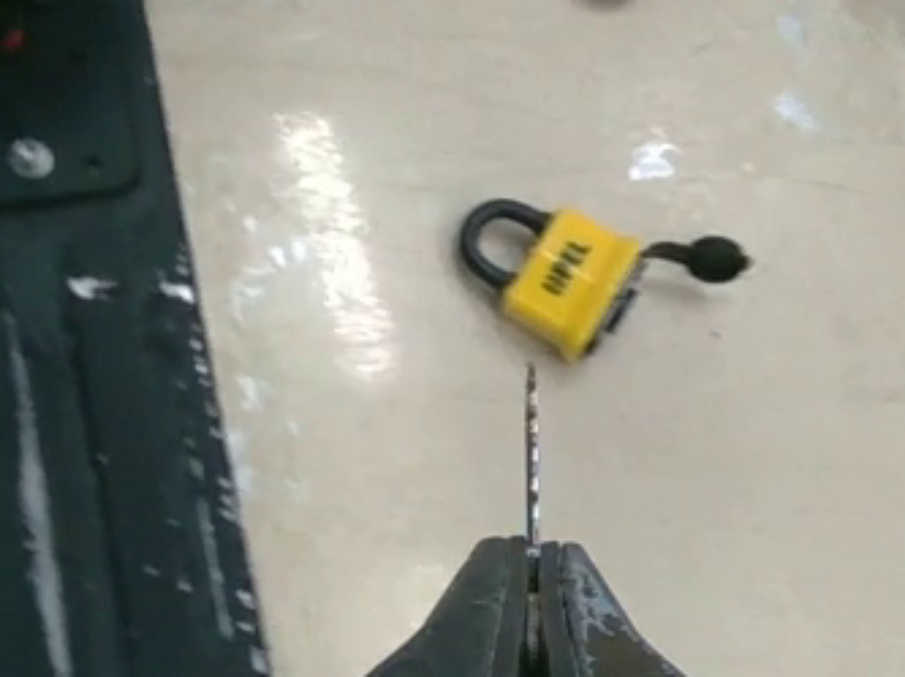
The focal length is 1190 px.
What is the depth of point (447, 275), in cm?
44.3
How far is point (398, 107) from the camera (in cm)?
45.3
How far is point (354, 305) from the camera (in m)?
0.433
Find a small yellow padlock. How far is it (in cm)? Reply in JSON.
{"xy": [566, 294], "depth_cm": 42.2}
